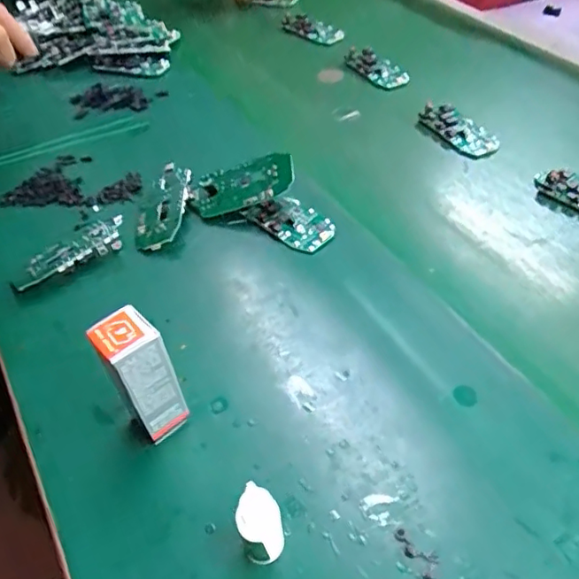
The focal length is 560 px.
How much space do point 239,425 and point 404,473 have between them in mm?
105

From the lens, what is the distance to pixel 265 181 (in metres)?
0.48

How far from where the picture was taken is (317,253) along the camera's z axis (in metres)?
0.46

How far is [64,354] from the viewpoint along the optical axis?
412 mm

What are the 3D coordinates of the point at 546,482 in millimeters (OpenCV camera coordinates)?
(149, 112, 323)

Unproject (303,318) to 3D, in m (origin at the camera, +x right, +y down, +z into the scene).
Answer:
(0.010, 0.021, 0.415)

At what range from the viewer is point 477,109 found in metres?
0.62

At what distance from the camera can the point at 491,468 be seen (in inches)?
12.99

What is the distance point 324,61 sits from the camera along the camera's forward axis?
2.270 ft

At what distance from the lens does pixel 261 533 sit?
276 millimetres

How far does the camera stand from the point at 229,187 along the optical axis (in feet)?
1.60

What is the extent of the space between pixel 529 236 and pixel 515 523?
260mm

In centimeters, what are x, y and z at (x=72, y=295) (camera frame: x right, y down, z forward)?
(-17.1, 0.5, 43.9)

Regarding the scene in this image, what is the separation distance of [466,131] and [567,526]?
407 millimetres

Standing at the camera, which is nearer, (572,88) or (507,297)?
(507,297)

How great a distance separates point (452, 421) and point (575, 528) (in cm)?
8.5

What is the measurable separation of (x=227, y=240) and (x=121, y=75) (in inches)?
12.82

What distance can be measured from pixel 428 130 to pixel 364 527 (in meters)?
0.42

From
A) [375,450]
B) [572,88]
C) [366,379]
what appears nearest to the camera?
[375,450]

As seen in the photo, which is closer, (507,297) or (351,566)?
(351,566)

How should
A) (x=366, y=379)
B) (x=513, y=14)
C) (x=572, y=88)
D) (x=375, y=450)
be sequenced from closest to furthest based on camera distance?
(x=375, y=450)
(x=366, y=379)
(x=572, y=88)
(x=513, y=14)

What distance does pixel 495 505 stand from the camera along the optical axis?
31.6 cm

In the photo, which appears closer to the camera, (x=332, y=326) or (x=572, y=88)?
(x=332, y=326)
